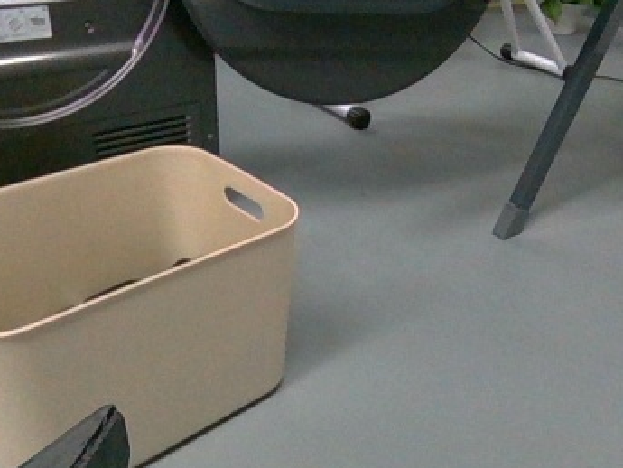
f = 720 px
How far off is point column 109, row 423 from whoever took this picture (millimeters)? Around 95 millimeters.
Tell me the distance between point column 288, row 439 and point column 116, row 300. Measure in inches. ~11.4 inches
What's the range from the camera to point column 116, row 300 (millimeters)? Roughly 644 millimeters from the viewpoint.
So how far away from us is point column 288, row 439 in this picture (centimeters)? 82.0 centimeters from the camera.
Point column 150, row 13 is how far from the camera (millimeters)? Depth: 1080 millimeters.
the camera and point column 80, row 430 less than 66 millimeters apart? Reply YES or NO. NO
